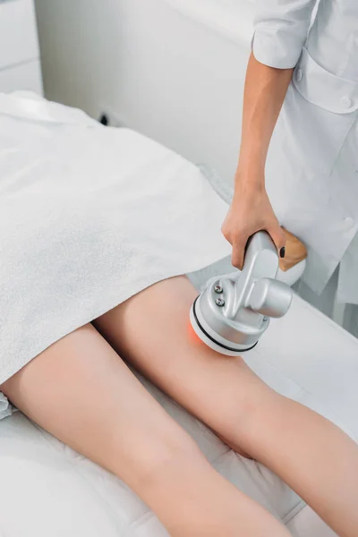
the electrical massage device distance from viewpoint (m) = 1.3
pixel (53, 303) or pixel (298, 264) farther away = pixel (298, 264)
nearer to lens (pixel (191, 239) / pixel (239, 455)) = pixel (239, 455)
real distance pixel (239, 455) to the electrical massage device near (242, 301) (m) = 0.3
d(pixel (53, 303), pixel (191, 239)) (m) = 0.3
